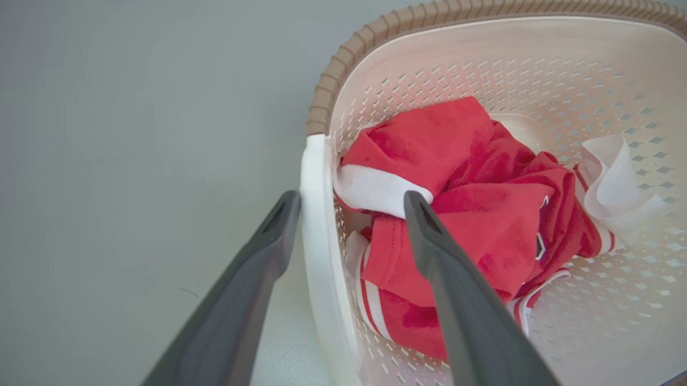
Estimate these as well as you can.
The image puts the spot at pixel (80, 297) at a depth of 230mm.
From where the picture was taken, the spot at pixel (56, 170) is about 232mm away.
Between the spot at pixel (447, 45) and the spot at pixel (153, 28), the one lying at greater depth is the spot at pixel (153, 28).
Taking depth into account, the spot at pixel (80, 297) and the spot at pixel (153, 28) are 267mm apart.
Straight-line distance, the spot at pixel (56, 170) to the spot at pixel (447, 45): 345mm.
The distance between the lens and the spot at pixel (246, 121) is 258mm.
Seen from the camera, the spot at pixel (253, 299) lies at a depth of 66mm.
